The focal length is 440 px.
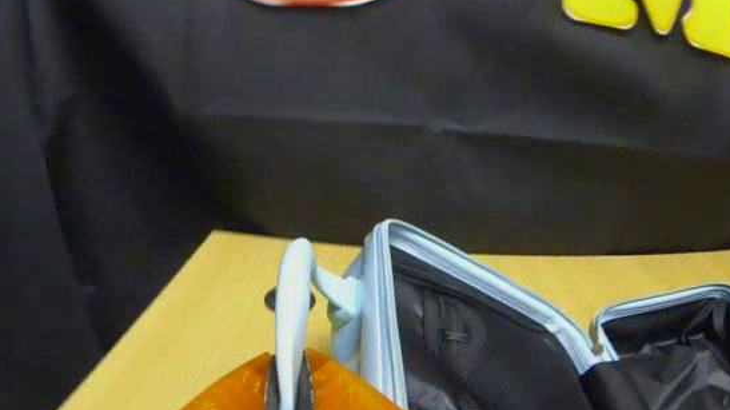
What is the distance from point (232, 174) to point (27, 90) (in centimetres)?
30.0

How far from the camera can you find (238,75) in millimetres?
460

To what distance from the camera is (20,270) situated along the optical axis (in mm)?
415

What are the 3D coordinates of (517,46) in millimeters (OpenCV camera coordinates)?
(184, -202, 440)

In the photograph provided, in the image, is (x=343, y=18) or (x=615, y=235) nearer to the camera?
(x=343, y=18)

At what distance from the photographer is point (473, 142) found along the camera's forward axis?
48.6cm

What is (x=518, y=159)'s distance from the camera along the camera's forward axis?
0.493m

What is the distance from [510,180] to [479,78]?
0.146m

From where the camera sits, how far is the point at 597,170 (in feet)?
1.626

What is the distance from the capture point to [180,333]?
1.094ft

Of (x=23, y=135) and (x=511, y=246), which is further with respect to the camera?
(x=511, y=246)

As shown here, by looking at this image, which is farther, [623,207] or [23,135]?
[623,207]

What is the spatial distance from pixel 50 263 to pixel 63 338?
0.136m

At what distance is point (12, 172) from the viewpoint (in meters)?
0.387

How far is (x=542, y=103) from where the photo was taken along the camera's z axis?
18.29 inches

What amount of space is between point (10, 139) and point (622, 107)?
2.530ft

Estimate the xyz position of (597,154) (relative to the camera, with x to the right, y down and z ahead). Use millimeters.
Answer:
(303, -66, 486)

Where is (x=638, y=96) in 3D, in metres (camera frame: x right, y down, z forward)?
(0.366, -0.146, 0.454)

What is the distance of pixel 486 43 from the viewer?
440 millimetres

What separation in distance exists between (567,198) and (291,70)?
394mm

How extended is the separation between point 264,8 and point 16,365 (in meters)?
0.659
